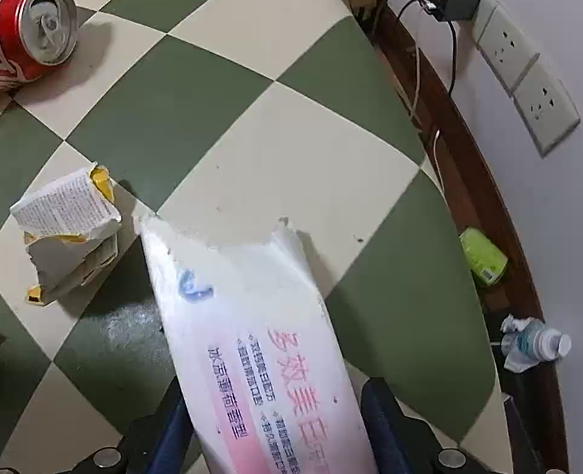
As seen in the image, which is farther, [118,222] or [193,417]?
[118,222]

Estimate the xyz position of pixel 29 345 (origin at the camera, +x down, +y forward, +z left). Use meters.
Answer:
(0.045, 0.134, 0.119)

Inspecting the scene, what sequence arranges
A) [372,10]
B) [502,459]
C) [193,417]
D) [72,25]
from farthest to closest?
[372,10], [72,25], [502,459], [193,417]

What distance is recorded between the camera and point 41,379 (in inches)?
5.09

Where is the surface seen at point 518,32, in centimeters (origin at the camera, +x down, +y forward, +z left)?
(-25.7, 34.2, -27.1)

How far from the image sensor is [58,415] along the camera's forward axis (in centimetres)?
12.5

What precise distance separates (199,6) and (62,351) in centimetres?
19.4

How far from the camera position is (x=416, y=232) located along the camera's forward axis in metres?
0.140

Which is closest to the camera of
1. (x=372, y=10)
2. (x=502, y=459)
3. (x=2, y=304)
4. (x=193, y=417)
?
(x=193, y=417)

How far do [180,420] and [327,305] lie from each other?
6.8 cm

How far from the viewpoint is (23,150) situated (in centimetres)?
16.5

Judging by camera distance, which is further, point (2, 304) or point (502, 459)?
point (2, 304)

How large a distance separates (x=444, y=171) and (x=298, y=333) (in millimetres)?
588

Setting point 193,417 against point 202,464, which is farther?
point 202,464

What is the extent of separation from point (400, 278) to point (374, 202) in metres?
0.031

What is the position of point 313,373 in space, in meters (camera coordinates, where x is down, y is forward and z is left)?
(0.035, 0.091, -0.006)

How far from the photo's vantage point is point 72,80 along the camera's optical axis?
0.175 meters

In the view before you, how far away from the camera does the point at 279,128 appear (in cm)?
15.5

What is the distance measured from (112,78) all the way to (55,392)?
0.517 feet

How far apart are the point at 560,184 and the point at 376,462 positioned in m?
0.441

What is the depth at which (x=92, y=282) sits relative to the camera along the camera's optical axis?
0.462ft

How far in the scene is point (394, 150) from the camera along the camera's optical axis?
0.150 meters

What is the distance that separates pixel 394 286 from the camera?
0.134 metres
